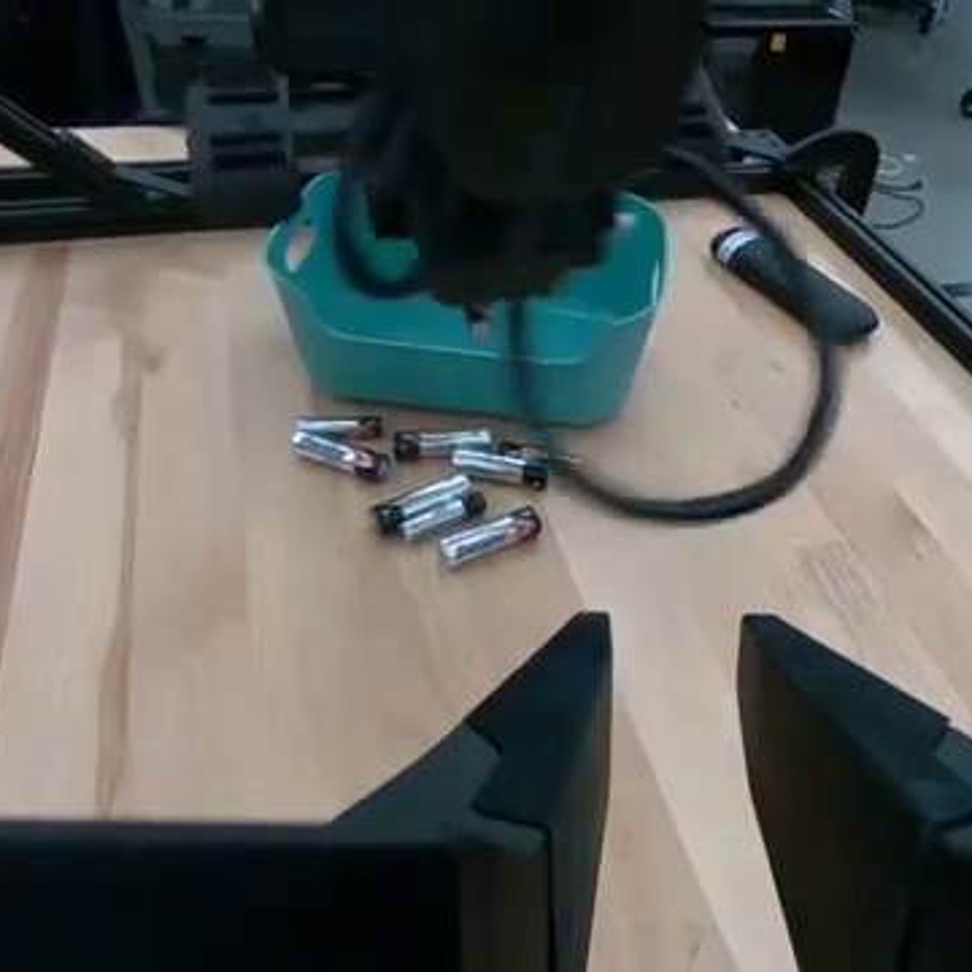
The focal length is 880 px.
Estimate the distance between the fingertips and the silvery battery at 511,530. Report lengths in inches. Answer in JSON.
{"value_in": 12}

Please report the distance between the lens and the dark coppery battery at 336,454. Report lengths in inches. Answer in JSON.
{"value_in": 17}

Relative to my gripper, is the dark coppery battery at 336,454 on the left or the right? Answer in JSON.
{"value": "left"}

